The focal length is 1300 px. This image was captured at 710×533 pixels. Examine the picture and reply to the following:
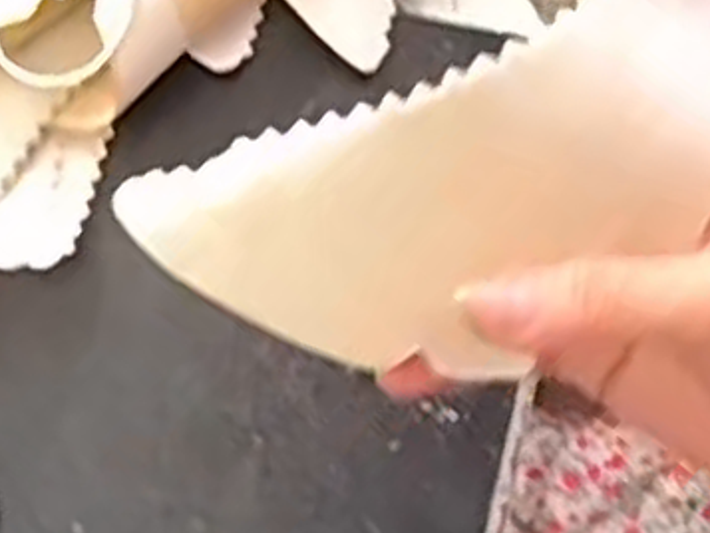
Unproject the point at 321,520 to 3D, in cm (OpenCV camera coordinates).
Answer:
(-1.0, 7.8, 39.9)

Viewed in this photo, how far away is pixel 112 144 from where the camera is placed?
42.6 centimetres

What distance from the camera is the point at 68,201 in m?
0.416

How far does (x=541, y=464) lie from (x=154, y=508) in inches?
6.07

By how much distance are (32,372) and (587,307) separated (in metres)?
0.198

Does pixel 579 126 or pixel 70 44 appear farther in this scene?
pixel 70 44

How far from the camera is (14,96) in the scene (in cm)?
41.7

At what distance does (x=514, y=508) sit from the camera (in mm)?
468

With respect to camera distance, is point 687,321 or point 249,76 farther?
point 249,76

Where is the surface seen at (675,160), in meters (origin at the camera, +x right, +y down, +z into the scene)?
(0.069, -0.023, 0.283)

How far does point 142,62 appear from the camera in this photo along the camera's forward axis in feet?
1.354

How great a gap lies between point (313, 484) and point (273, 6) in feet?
0.524

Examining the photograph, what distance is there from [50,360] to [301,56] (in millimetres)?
129

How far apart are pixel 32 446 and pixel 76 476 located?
0.017 meters

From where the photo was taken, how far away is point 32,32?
0.409 meters

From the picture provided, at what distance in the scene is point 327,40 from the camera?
434 millimetres

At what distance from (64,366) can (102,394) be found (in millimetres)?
15

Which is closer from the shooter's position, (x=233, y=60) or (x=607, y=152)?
(x=607, y=152)

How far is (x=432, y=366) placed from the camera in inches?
12.17

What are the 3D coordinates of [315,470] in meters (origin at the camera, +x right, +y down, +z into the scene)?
(-0.012, 0.063, 0.402)

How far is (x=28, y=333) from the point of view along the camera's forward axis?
0.410 m
